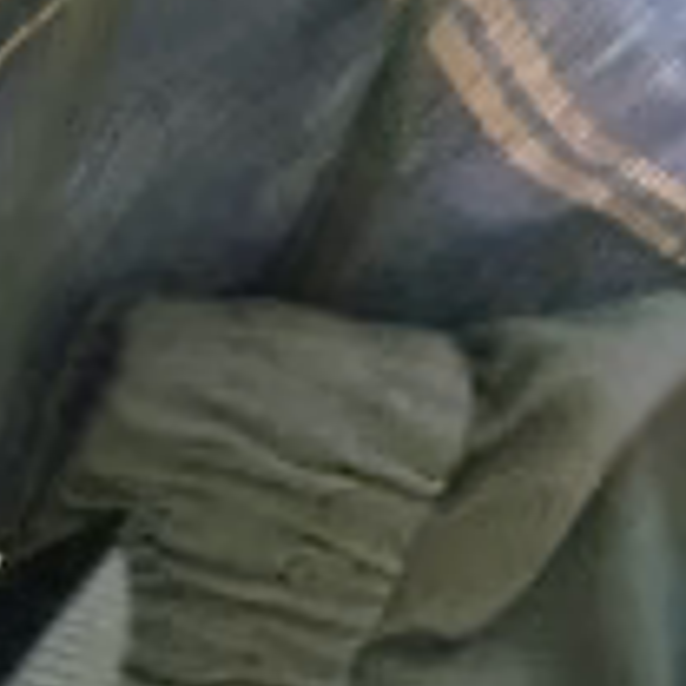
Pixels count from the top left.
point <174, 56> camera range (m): 0.16
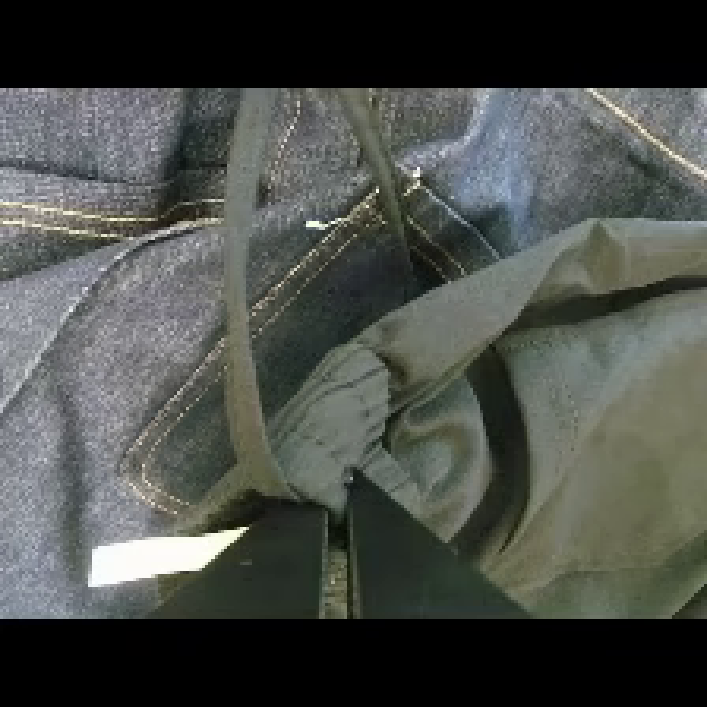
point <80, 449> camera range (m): 0.27
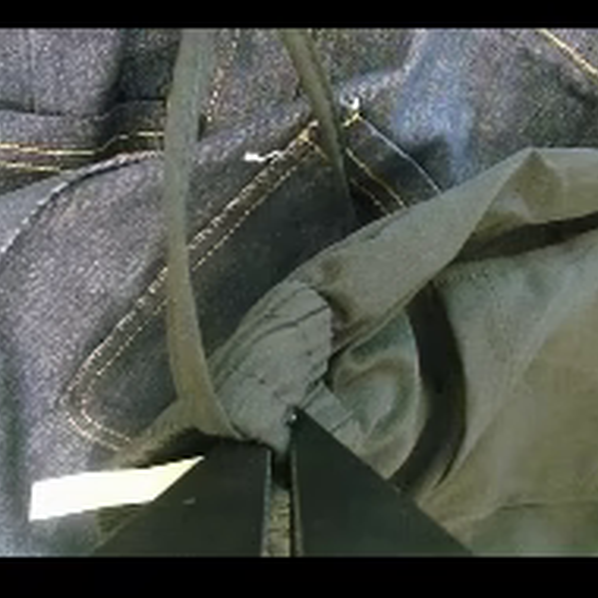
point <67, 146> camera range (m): 0.25
